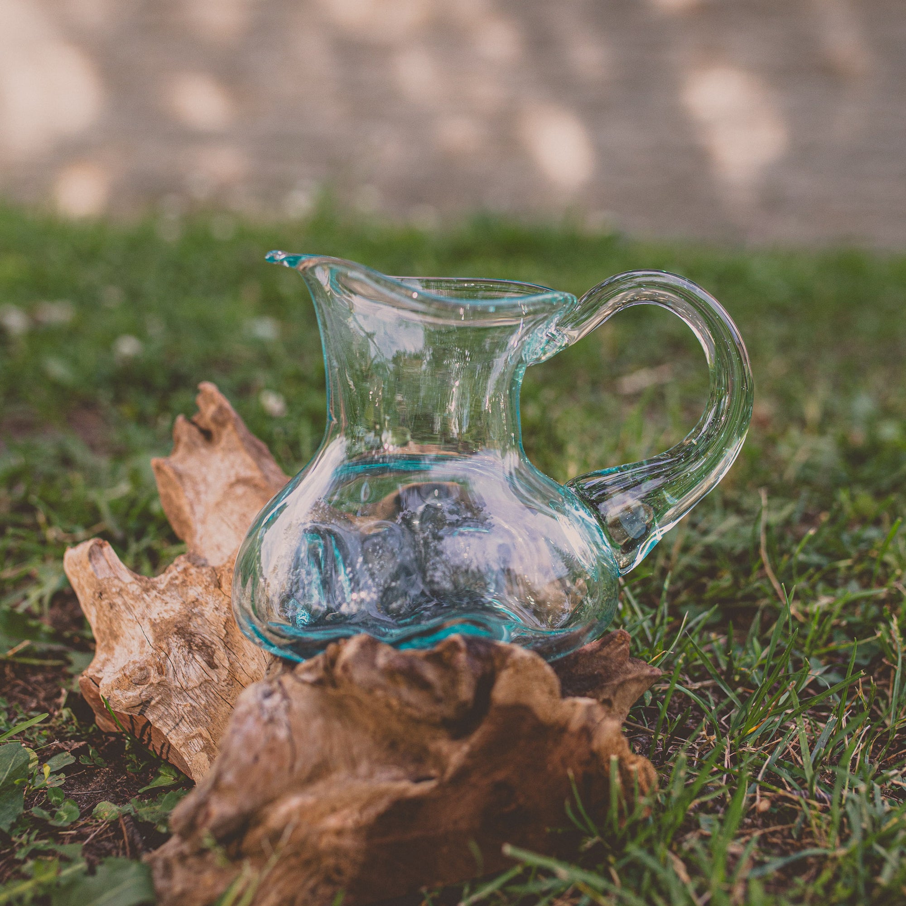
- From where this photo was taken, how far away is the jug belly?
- 46.4 cm
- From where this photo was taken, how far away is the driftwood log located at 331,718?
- 43.4 cm
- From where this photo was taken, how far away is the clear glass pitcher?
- 48.1 cm
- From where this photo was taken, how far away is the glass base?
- 45.0 cm
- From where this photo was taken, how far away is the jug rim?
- 44.4 cm
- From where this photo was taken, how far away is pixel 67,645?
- 60.7 cm
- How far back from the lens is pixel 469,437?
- 48.3 cm
